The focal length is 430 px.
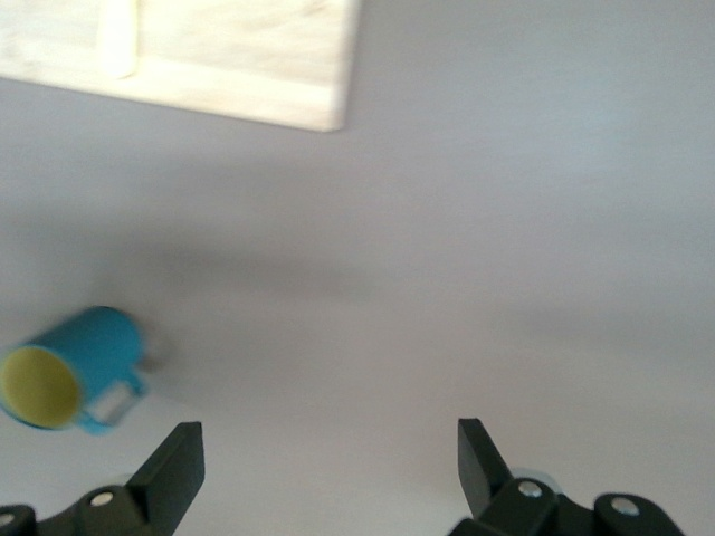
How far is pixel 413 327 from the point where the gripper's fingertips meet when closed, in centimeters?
27.1

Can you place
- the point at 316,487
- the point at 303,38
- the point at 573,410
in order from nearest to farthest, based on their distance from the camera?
the point at 303,38, the point at 573,410, the point at 316,487

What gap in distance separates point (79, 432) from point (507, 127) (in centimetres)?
54.7

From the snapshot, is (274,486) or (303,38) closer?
(303,38)

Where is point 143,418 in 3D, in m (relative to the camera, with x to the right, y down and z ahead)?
(-0.238, 0.163, 0.471)

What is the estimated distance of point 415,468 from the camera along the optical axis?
1.544 ft

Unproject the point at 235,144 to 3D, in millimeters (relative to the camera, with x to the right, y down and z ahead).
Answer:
(-113, -113, 388)

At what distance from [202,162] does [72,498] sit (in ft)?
1.415

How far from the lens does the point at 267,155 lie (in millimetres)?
389

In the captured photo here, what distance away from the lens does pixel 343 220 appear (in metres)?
0.402

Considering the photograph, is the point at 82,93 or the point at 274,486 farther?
the point at 274,486

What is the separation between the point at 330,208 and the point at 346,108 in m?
0.088

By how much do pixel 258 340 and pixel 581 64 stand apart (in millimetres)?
385

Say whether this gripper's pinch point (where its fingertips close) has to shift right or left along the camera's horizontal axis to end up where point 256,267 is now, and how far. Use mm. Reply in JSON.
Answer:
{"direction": "left", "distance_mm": 90}

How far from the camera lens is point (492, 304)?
1.365 feet

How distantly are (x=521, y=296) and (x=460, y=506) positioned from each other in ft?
0.826

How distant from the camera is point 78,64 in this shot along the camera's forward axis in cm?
37.4

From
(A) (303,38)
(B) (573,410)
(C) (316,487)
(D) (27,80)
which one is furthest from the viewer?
(C) (316,487)

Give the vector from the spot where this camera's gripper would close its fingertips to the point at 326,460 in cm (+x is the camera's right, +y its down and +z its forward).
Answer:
(-2.6, 15.0, 31.0)

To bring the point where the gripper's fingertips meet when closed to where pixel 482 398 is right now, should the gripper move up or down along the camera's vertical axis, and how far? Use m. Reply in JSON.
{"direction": "down", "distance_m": 0.072}

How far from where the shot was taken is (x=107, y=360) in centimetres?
38.9

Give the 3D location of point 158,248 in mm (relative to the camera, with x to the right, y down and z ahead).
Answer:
(-196, -21, 418)

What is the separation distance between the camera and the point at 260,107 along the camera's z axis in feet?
1.224

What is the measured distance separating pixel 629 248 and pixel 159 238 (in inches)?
17.42

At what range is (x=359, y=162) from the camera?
387 mm

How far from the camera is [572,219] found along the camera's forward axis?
1.280ft
